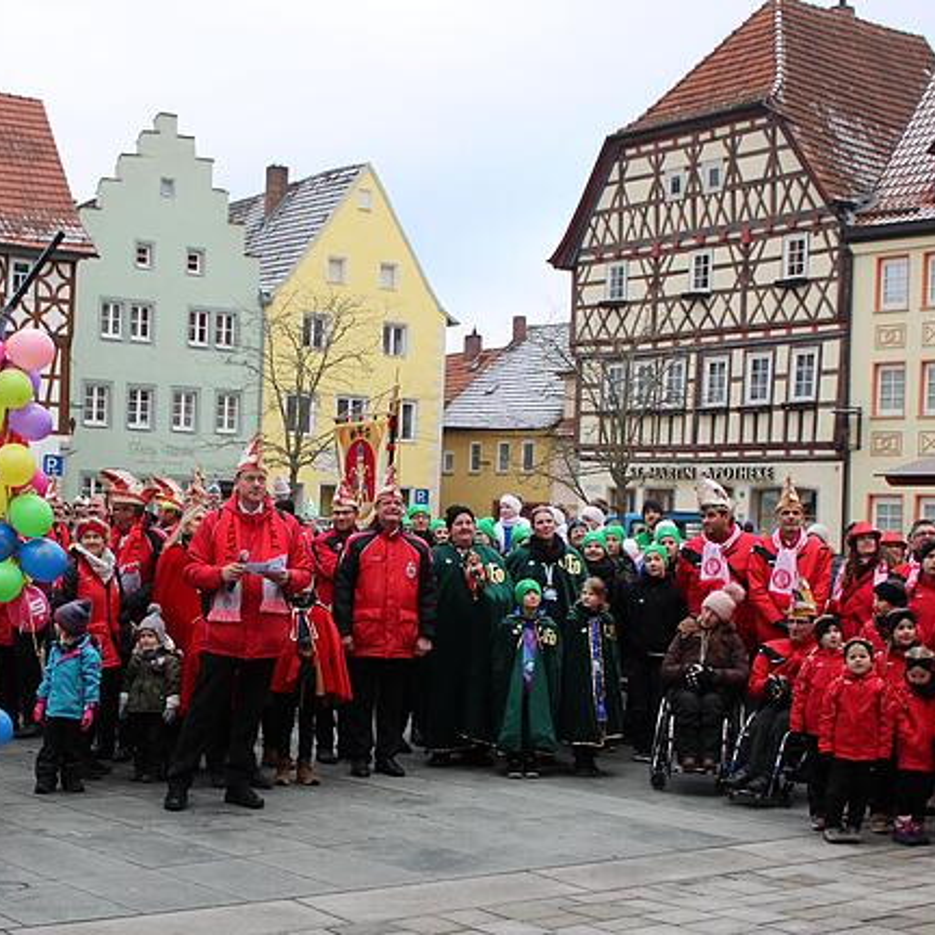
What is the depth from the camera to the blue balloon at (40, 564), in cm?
946.9
